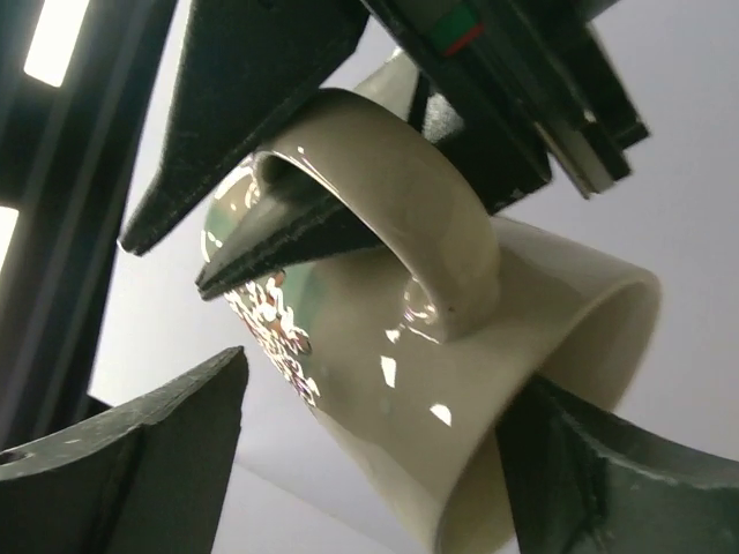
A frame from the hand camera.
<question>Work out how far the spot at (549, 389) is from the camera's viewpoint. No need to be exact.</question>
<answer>105 millimetres.</answer>
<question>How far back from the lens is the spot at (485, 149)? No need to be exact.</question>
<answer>89 millimetres.</answer>
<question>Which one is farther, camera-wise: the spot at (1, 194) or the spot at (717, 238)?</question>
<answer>The spot at (1, 194).</answer>
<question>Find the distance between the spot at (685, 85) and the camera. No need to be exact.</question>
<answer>551 millimetres.</answer>
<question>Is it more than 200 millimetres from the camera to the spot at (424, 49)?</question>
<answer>No.</answer>
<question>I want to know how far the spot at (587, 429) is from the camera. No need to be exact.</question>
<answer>84 millimetres.</answer>
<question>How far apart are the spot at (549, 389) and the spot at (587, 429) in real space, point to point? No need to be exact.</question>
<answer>22 millimetres.</answer>
